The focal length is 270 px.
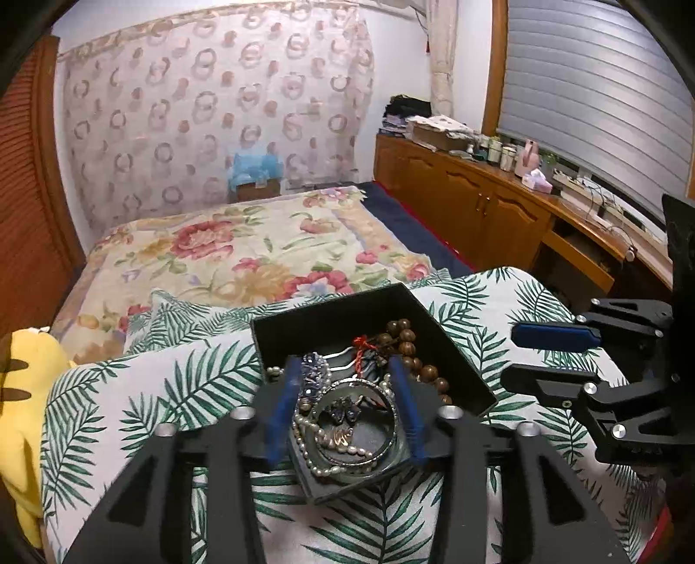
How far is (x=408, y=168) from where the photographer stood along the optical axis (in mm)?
1705

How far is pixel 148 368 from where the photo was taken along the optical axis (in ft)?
0.63

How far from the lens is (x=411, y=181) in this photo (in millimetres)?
1728

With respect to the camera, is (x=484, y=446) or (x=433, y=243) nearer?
(x=484, y=446)

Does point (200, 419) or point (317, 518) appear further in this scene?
point (200, 419)

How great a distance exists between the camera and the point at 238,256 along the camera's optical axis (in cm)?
83.0

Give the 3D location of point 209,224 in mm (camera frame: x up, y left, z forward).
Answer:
(296, 578, 989)

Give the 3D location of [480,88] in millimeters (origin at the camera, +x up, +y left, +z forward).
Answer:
(1461, -939, 1281)

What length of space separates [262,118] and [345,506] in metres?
2.01

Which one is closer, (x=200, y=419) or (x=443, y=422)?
(x=443, y=422)

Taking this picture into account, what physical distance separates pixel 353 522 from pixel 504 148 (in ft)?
5.89

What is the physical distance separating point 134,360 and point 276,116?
189.1cm

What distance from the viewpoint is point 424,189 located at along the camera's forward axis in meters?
1.63

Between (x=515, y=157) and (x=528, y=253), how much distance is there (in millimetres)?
636

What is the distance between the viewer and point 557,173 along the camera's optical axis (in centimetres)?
108.2

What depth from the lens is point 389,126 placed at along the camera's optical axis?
179.0 cm

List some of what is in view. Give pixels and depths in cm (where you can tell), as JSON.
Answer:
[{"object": "red cord", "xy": [360, 342]}, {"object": "silver bangle", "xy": [392, 429]}, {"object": "palm-leaf cloth", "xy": [183, 391], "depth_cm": 18.6}, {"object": "black jewelry box", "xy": [461, 359], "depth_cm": 17.0}]

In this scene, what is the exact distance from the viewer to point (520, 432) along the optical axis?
0.06 meters
